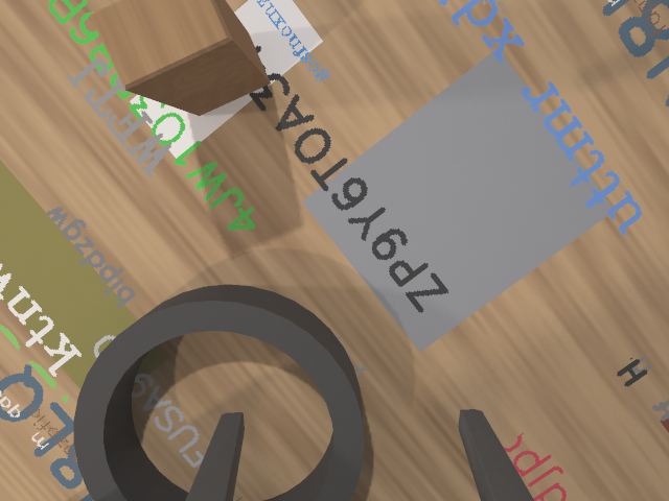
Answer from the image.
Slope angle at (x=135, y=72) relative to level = 0°
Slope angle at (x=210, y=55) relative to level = 89°
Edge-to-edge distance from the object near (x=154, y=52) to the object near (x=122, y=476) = 59 mm
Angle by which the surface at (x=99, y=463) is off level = 0°
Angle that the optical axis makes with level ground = 81°
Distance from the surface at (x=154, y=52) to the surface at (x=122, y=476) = 142 mm
